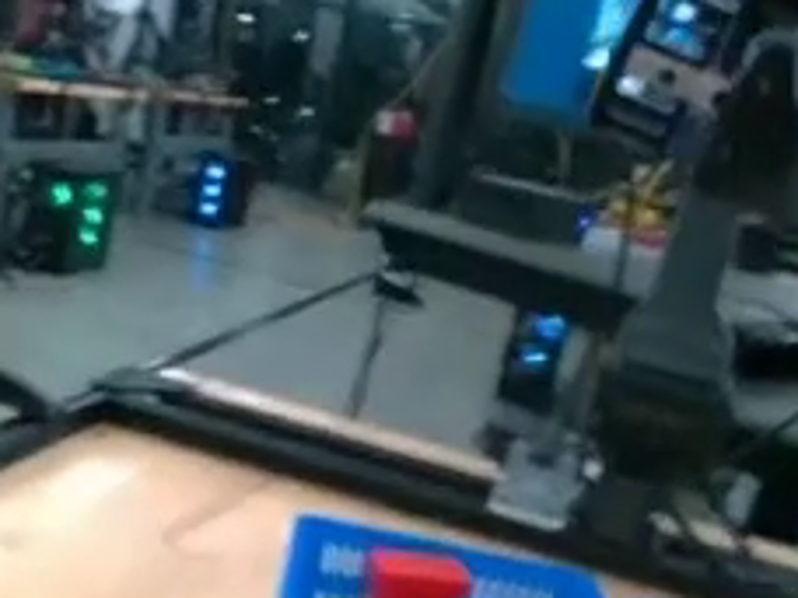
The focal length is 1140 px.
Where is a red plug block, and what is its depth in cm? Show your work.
Pixel: (418, 582)
Endpoints: (364, 584), (468, 596)
Size in pixels = √((468 - 364)² + (596 - 584)²) = 105 px
Actual size ≈ 4.9 cm
Distance = focal length · actual size / size in pixels = 1140 · 4.9 / 105 = 53.2 cm
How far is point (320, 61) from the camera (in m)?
5.52
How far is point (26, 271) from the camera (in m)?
4.91
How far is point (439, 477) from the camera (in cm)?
79.3
